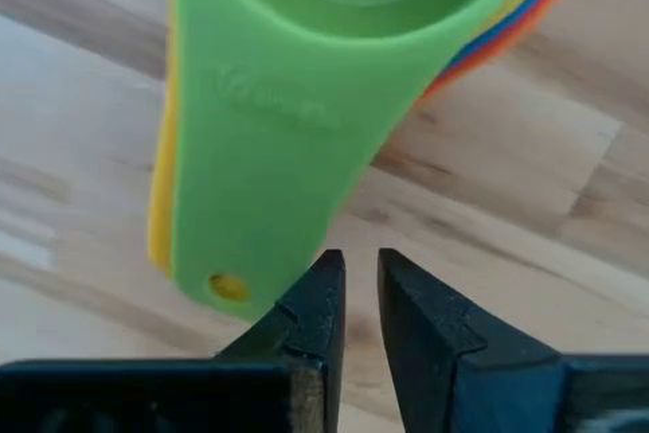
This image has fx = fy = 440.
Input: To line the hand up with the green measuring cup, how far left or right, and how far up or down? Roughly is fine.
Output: left by 1 cm; up by 6 cm
